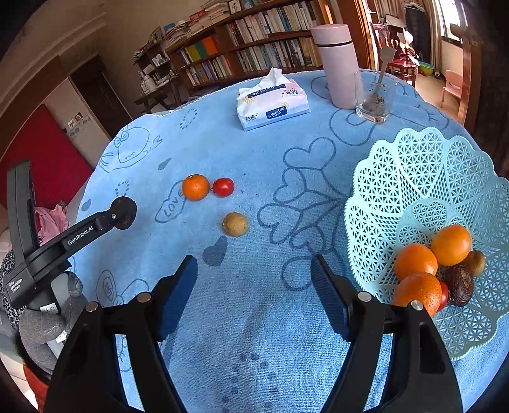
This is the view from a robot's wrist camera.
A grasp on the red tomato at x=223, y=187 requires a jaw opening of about 2.9 cm.
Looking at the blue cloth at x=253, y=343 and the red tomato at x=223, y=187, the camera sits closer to the blue cloth.
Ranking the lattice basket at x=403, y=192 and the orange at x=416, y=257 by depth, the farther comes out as the lattice basket.
